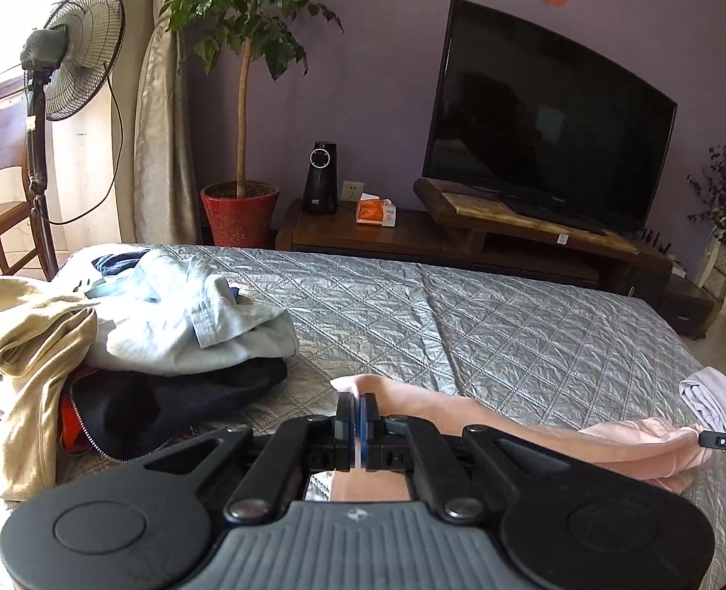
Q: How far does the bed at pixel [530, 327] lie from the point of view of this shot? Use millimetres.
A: 550 millimeters.
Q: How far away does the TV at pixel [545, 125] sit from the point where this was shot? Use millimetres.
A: 1076 millimeters.
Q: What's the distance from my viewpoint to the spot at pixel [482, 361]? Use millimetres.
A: 462 millimeters.
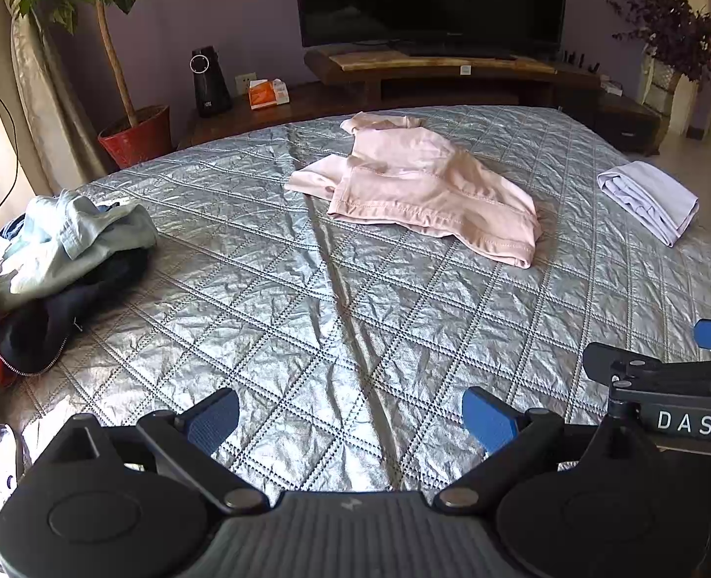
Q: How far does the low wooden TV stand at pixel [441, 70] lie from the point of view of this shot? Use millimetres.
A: 1024 millimeters.
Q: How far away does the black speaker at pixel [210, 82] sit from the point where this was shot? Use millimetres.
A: 1038 millimeters.
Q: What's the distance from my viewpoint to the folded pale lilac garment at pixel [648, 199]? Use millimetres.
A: 391 millimeters.
